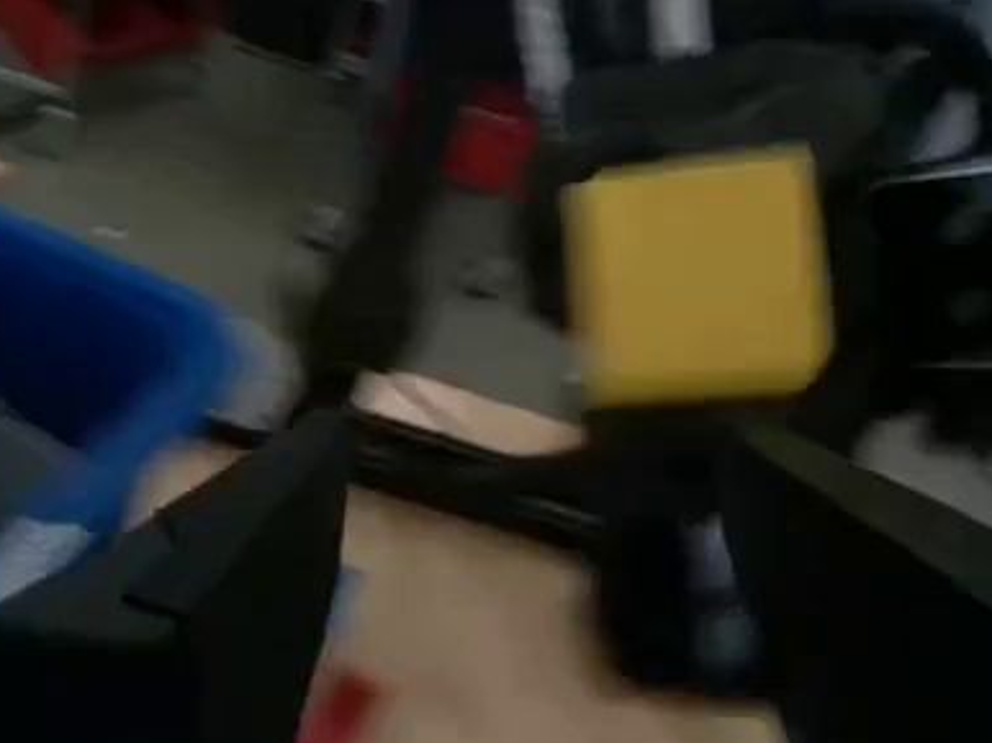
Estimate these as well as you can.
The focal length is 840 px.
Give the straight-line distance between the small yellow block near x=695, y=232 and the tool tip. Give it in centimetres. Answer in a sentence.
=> The gap is 4.6 centimetres.
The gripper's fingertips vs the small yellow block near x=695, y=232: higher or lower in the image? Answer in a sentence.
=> The gripper's fingertips are lower in the image.
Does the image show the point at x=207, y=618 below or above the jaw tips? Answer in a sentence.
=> In the image, the point at x=207, y=618 is below the jaw tips.
